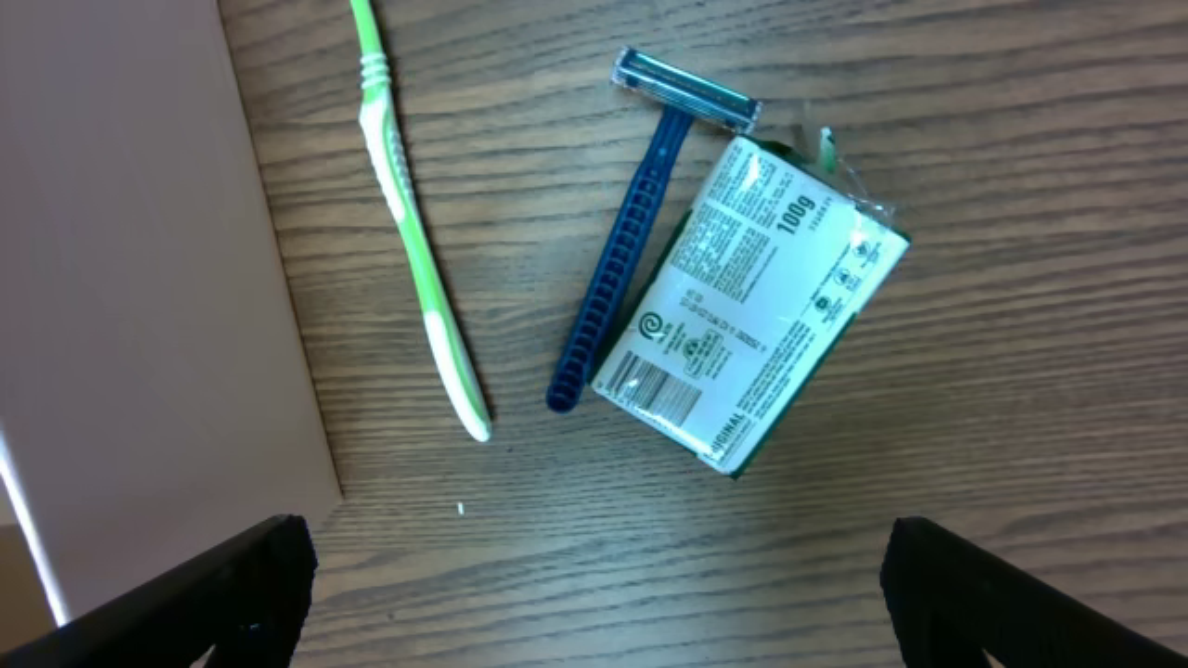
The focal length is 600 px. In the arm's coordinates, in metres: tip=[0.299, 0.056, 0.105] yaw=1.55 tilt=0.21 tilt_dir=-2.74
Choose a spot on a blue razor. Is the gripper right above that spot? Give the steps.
Blue razor: at (695, 99)
Where the gripper would land: (616, 379)
Offset right in the image: about 0.020 m
Offset up in the image: about 0.080 m
Image right, in the arm's axes = (cos(yaw), sin(yaw)) = (cos(1.55), sin(1.55)) = (0.021, 1.000)
Image up, in the arm's axes = (-sin(yaw), cos(yaw)) = (-1.000, 0.021)
Move = offset right * image right + offset up * image up = 0.020 * (0.021, 1.000) + 0.080 * (-1.000, 0.021) = (-0.080, 0.022) m
Target = tip + move = (0.299, 0.056) + (-0.080, 0.022) = (0.219, 0.078) m
Distance to move = sqrt((-0.080)^2 + 0.022^2) = 0.083 m
Lined up (within 0.02 m)? 0.083 >= 0.02, so no
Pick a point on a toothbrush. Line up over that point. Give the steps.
Toothbrush: at (377, 114)
Where the gripper would land: (616, 379)
Offset right in the image: about -0.078 m
Offset up in the image: about 0.078 m
Image right, in the arm's axes = (cos(yaw), sin(yaw)) = (cos(1.55), sin(1.55)) = (0.021, 1.000)
Image up, in the arm's axes = (-sin(yaw), cos(yaw)) = (-1.000, 0.021)
Move = offset right * image right + offset up * image up = -0.078 * (0.021, 1.000) + 0.078 * (-1.000, 0.021) = (-0.080, -0.076) m
Target = tip + move = (0.299, 0.056) + (-0.080, -0.076) = (0.219, -0.020) m
Distance to move = sqrt((-0.080)^2 + (-0.076)^2) = 0.110 m
Already lined up (within 0.02 m)? 0.110 >= 0.02, so no
